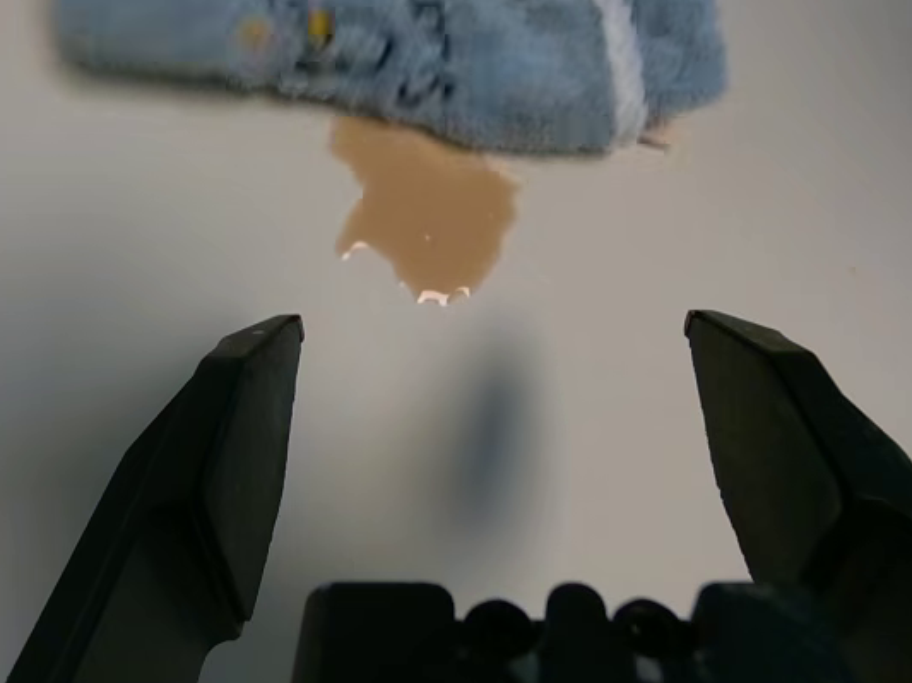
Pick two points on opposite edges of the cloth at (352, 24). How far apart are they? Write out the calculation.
Physical span ≈ 17.7 cm
Endpoints: (55, 24), (716, 24)
Span in pixels = 716 - 55 = 661 px
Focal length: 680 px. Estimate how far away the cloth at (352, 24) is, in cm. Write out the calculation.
Depth = focal length × physical span / span in pixels = 680 × 17.7 / 661 = 18.2 cm
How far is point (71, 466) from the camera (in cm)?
13.4
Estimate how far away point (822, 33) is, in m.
0.237
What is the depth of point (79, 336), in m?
0.142
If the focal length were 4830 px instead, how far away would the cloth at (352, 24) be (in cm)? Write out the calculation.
Depth = focal length × physical span / span in pixels = 4830 × 17.7 / 661 = 129.3 cm
